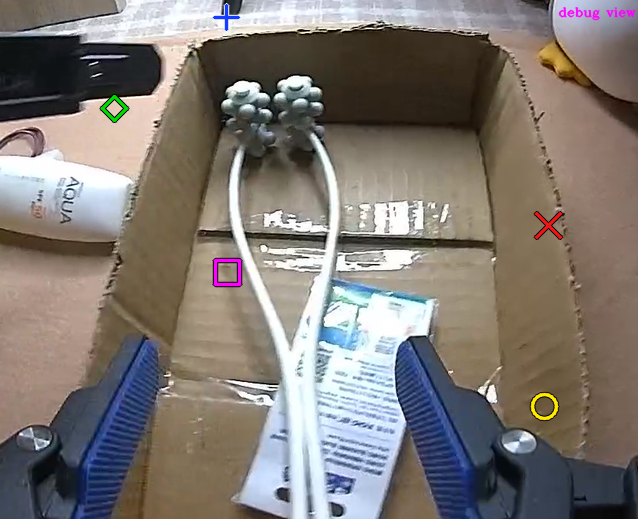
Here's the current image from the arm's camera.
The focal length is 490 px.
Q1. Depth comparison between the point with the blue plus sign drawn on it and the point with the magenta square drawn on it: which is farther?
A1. point with the blue plus sign drawn on it

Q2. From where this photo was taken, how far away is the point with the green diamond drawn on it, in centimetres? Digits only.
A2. 31.3

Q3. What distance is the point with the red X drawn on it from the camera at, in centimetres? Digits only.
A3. 18.5

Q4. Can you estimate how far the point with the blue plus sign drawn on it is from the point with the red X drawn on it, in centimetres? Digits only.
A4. 30.1

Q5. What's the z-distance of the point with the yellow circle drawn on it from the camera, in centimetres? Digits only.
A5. 17.4

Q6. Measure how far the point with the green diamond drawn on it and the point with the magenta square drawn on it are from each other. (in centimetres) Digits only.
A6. 16.8

